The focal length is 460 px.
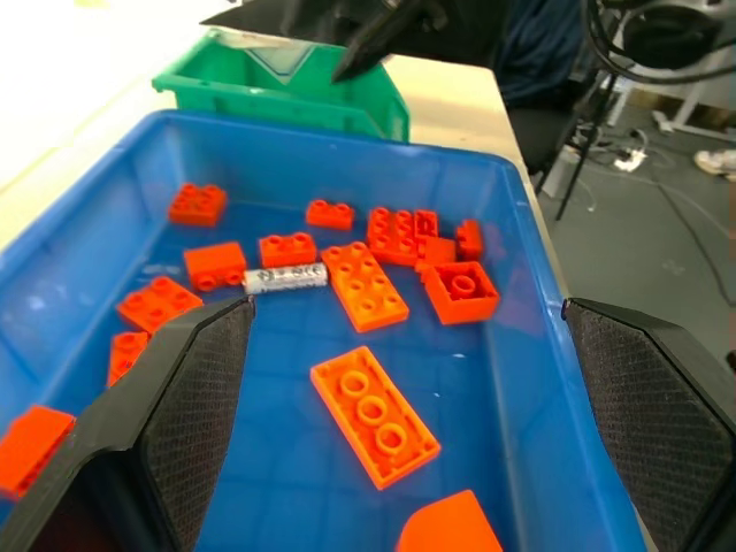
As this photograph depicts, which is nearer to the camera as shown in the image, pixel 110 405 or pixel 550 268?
pixel 110 405

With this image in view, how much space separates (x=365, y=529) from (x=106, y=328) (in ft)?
0.504

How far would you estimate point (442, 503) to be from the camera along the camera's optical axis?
0.504ft

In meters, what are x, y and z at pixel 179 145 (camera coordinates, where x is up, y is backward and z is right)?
(0.085, -0.285, -0.119)

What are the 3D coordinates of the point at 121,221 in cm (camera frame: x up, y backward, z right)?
(3.1, -23.9, -13.2)

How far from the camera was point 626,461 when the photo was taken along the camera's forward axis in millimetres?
76

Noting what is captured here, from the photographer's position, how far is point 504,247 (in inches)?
9.73

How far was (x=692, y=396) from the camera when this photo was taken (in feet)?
0.202

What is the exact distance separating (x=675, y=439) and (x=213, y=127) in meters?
0.282

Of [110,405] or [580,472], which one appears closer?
[110,405]

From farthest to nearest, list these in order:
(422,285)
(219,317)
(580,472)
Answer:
(422,285), (580,472), (219,317)

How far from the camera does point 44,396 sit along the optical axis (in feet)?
0.613

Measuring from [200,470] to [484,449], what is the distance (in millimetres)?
157

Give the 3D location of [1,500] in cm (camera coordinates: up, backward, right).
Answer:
(-7.8, -15.7, -12.9)

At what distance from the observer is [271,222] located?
295mm

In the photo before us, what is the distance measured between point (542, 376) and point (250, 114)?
0.229m

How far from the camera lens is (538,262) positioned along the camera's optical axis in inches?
8.31

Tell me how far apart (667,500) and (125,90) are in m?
0.497

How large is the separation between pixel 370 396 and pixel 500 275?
0.100m

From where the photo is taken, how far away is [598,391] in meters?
0.084

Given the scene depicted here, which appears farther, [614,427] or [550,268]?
[550,268]

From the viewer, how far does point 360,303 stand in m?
0.236

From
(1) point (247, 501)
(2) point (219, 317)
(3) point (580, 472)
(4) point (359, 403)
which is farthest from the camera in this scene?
(4) point (359, 403)
